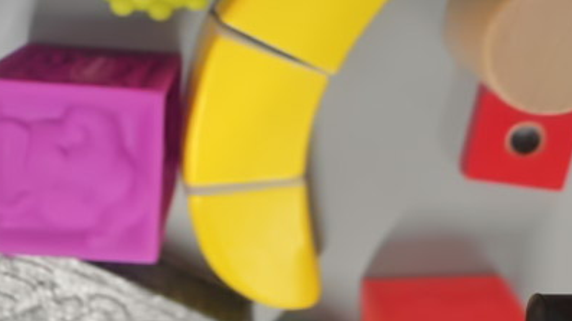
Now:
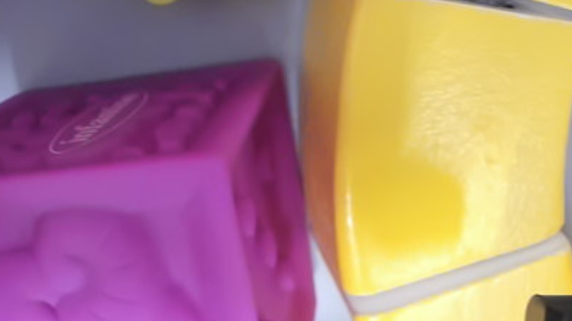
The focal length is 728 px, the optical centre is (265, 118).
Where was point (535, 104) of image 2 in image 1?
[296, 109]
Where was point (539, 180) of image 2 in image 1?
[293, 148]
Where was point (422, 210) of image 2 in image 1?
[230, 150]
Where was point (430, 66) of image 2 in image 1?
[246, 80]
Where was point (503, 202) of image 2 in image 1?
[273, 155]
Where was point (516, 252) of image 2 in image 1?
[276, 183]
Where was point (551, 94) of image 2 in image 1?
[305, 106]
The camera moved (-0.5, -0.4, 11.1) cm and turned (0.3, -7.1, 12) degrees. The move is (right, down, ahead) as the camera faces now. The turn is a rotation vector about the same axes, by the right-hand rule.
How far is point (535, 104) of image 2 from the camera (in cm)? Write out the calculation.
Match in image 1: (296, 109)
Lens distortion: small
Without the rotation = (296, 109) rotated by (-0.3, 7.1, -12) degrees = (384, 97)
Disparity in x = 384 - 535 = -151 px
Pixels from centre = 384 - 265 = 119 px
Depth = (focal length * move right - pixels from centre * move ahead) / disparity = (728 * (-0.5) - 119 * 11.1) / (-151) = (-364 - 1320.9) / (-151) = -1684.9 / (-151) = 11.2 cm
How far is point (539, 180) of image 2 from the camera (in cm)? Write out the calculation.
Match in image 1: (293, 148)
Lens distortion: small
Without the rotation = (293, 148) rotated by (-0.3, 7.1, -12) degrees = (390, 136)
Disparity in x = 390 - 539 = -149 px
Pixels from centre = 390 - 265 = 125 px
Depth = (focal length * move right - pixels from centre * move ahead) / disparity = (728 * (-0.5) - 125 * 11.1) / (-149) = (-364 - 1387.5) / (-149) = -1751.5 / (-149) = 11.8 cm
